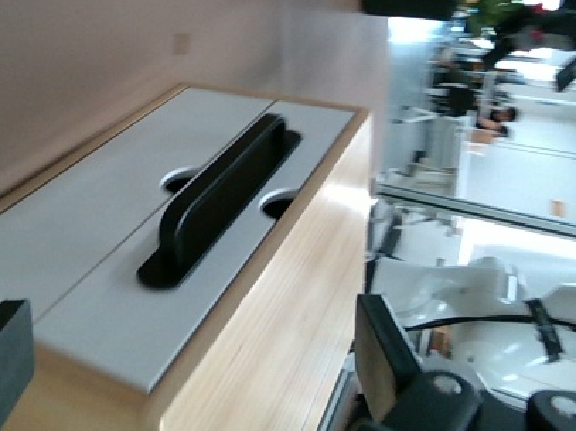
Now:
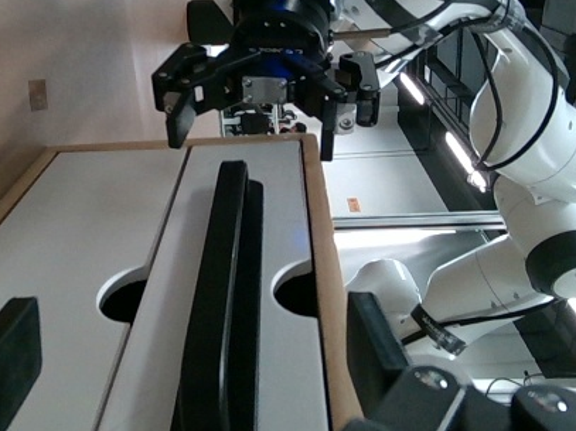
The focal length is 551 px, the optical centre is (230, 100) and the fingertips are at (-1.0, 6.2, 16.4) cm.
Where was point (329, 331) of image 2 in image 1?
[275, 230]
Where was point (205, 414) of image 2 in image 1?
[167, 238]
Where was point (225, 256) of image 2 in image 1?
[224, 165]
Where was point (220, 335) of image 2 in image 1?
[191, 202]
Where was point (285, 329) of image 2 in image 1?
[252, 223]
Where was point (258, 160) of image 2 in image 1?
[311, 119]
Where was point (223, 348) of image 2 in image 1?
[189, 208]
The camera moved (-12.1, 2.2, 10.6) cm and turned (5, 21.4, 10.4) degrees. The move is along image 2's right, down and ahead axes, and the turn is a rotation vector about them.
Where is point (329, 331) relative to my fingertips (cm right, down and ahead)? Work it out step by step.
In image 1: (275, 230)
Lens distortion: small
With the camera's turn undone = (275, 230) rotated by (-5, -21.4, -10.4) degrees = (93, 296)
Shift in x = 93 - 329 = -236 px
Pixels from centre = 93 - 230 = -137 px
Depth = (focal length · move right - pixels from centre · move ahead) / shift = (551 · (-12.1) - (-137) · 10.6) / (-236) = (-6667.1 - (-1452.2)) / (-236) = -5214.9 / (-236) = 22.1 cm
Right of the camera = (x - centre x) · depth / focal length = (329 - 230) · 22.1 / 551 = 4.0 cm
Down from the camera = (y - centre y) · depth / focal length = (331 - 100) · 22.1 / 551 = 9.3 cm
From the fingertips = (right, down, depth) - fingertips = (4.0, 9.3, 22.1) - (-1.0, 6.2, 16.4) = (5.0, 3.1, 5.7) cm
Would the fingertips close on that exact spot? no
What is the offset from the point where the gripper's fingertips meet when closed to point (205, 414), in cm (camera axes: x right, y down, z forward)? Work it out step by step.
In image 1: (167, 238)
Lens distortion: small
With the camera's turn undone = (167, 238) rotated by (-5, -21.4, -10.4) degrees = (-30, 341)
Shift in x = -30 - 205 = -235 px
Pixels from centre = -30 - 230 = -260 px
Depth = (focal length · move right - pixels from centre · move ahead) / shift = (551 · (-12.1) - (-260) · 10.6) / (-235) = (-6667.1 - (-2756)) / (-235) = -3911.1 / (-235) = 16.6 cm
Right of the camera = (x - centre x) · depth / focal length = (205 - 230) · 16.6 / 551 = -0.8 cm
Down from the camera = (y - centre y) · depth / focal length = (414 - 100) · 16.6 / 551 = 9.5 cm
From the fingertips = (right, down, depth) - fingertips = (-0.8, 9.5, 16.6) - (-1.0, 6.2, 16.4) = (0.2, 3.3, 0.2) cm
Would the fingertips close on that exact spot? no
